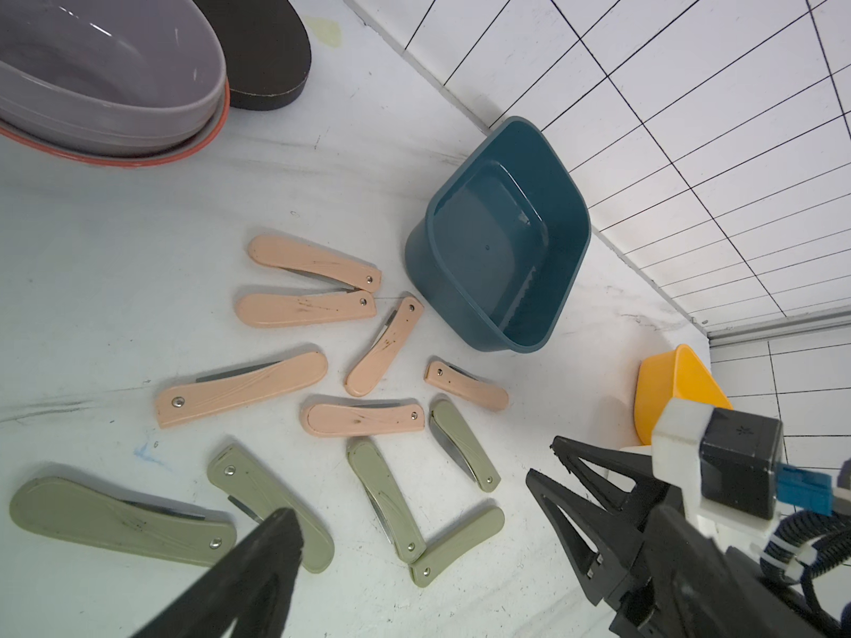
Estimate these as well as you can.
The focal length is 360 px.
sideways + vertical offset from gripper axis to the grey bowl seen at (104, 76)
left 207 millimeters, then up 112 millimeters

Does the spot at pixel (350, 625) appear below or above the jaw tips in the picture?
below

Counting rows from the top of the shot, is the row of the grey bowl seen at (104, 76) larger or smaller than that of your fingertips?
smaller

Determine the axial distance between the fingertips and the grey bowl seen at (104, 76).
181 millimeters

